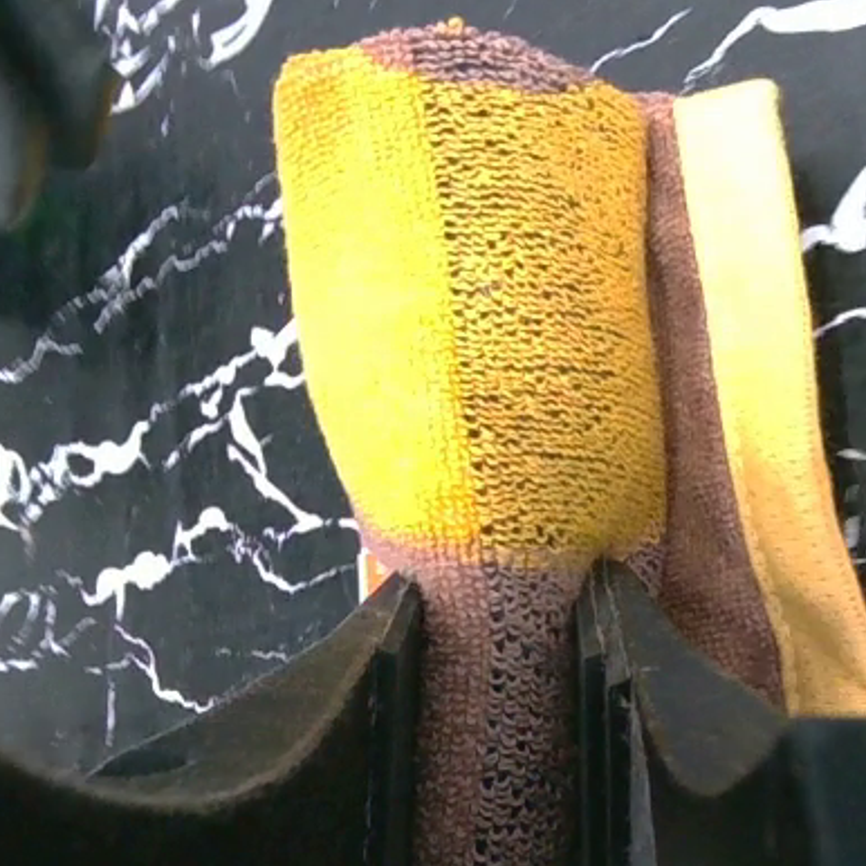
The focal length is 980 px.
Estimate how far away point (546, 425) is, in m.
0.12
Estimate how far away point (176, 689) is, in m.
0.23
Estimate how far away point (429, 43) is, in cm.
12.6
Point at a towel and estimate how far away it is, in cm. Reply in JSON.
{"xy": [550, 306], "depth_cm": 12.6}
